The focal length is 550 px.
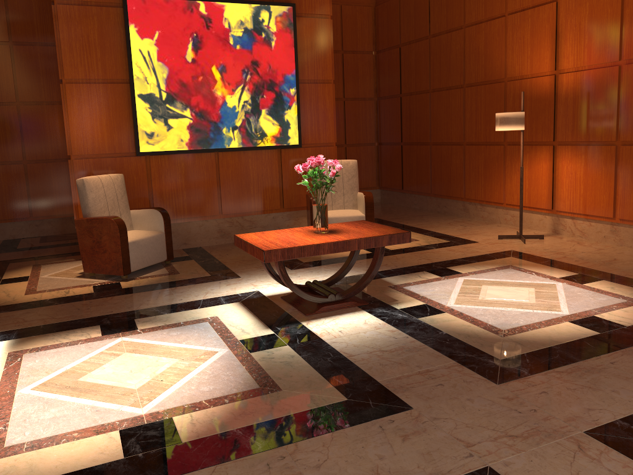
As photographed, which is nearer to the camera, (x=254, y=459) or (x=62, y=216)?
(x=254, y=459)

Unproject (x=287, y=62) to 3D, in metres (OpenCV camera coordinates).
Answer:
(-0.35, -1.88, 6.70)

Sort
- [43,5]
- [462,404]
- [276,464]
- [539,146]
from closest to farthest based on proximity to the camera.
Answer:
[276,464]
[462,404]
[539,146]
[43,5]

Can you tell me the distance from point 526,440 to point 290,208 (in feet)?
16.5

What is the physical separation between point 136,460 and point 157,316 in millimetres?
1896

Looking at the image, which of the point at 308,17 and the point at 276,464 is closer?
the point at 276,464

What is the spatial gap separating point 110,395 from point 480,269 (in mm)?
3413

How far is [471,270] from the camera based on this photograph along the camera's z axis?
4.99 meters

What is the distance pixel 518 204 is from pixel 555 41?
197 centimetres

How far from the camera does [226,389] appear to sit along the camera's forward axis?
9.27 feet

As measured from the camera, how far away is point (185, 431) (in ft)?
8.01

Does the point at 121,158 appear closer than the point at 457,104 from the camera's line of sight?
Yes

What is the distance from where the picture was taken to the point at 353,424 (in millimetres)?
2440

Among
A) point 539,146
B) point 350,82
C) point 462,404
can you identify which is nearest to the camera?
point 462,404

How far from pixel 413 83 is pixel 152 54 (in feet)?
14.2

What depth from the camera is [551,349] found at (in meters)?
3.17

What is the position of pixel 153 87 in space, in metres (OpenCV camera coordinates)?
(-1.81, -1.42, 6.09)

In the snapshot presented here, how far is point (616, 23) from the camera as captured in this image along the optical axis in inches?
216

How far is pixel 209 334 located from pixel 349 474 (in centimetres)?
177

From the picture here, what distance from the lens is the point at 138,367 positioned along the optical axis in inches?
124

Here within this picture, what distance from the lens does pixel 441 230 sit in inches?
277

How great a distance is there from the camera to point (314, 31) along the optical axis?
6.86m

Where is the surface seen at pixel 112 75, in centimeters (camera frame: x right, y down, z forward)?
(-222, -152, 596)
